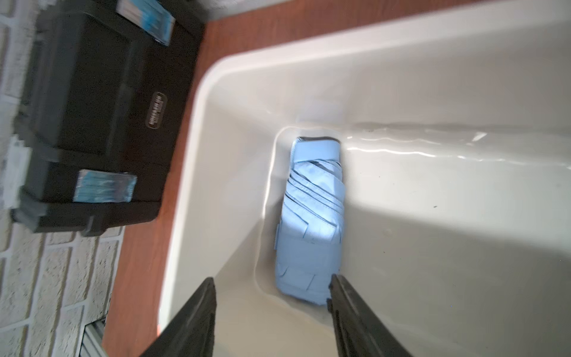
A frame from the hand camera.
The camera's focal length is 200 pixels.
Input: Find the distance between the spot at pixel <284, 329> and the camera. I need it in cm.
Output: 18.1 cm from the camera.
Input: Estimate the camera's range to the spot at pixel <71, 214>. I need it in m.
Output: 0.286 m or so.
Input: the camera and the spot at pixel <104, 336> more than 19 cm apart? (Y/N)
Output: Y.
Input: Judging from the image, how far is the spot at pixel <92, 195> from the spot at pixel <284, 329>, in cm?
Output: They're about 32.2 cm apart.
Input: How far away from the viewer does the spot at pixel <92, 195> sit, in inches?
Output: Somewhere near 11.8 in.
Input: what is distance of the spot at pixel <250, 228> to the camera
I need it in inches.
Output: I'd estimate 8.7 in.
